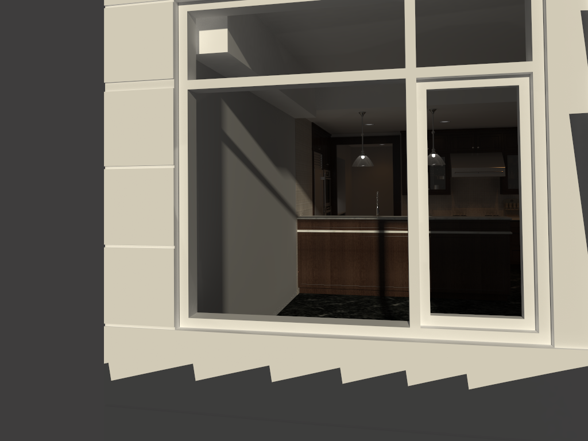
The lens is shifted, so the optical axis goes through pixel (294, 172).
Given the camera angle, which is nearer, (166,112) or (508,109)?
(166,112)

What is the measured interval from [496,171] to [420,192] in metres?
6.64

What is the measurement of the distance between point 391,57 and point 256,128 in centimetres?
180

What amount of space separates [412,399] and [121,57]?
2.88m

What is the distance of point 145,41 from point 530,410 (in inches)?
130

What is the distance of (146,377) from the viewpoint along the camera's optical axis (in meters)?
3.37

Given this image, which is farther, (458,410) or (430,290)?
(430,290)

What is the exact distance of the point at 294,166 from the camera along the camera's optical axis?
23.2 feet

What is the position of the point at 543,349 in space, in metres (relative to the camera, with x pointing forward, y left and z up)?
(2.89, -1.42, -1.01)

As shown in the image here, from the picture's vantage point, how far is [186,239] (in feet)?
11.2

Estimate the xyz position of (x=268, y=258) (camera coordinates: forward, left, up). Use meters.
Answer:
(5.71, 0.29, -0.96)

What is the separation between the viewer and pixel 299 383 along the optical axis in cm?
315

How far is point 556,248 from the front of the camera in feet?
9.55

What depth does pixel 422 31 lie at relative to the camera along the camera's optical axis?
4877 millimetres

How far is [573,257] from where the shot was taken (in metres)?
2.89

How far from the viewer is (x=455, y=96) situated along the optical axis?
671cm

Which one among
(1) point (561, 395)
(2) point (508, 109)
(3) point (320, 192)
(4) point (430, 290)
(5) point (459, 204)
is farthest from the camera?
(5) point (459, 204)

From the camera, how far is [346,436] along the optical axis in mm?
3087

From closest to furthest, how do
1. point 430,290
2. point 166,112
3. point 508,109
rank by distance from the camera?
1. point 166,112
2. point 430,290
3. point 508,109

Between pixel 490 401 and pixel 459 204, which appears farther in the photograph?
pixel 459 204

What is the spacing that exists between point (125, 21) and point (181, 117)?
2.51 feet

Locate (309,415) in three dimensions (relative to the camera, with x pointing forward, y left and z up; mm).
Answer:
(3135, -94, -1502)

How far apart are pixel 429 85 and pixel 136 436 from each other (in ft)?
9.80
